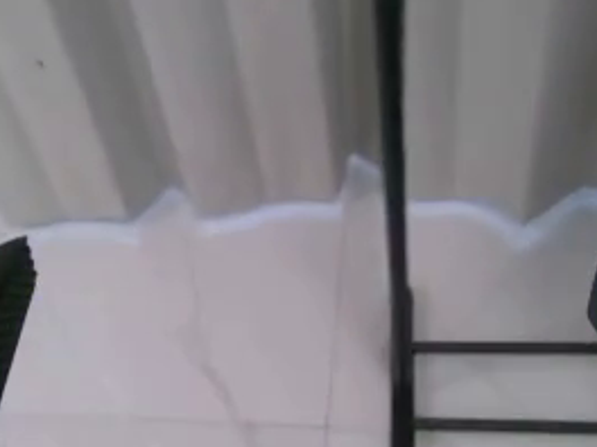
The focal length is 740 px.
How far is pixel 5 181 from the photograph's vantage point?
1436 mm

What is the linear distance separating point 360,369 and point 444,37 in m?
0.561

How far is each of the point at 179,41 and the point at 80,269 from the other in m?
0.466

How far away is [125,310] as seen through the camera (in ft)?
4.314

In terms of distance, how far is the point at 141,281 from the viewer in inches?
53.30

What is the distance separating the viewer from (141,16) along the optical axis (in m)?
1.218

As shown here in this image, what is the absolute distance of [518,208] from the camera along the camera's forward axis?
4.522ft

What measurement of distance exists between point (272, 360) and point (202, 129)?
17.46 inches

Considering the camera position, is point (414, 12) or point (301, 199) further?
point (301, 199)

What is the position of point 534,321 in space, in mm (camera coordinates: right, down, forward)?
(390, 165, 1237)

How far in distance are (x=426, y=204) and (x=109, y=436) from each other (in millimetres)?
716

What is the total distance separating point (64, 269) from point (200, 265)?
26.4 cm

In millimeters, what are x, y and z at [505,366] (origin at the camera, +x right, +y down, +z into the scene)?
(330, 232, 1188)

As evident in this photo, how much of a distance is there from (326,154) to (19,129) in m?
0.573

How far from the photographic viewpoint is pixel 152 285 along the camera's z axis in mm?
1345

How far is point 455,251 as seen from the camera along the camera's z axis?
4.405 ft

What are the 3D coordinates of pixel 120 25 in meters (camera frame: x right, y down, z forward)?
(-0.302, -0.333, 1.261)

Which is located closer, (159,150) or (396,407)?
(396,407)

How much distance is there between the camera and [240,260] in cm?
136.4

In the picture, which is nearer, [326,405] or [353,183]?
[326,405]

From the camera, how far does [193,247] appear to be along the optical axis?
139.5 centimetres
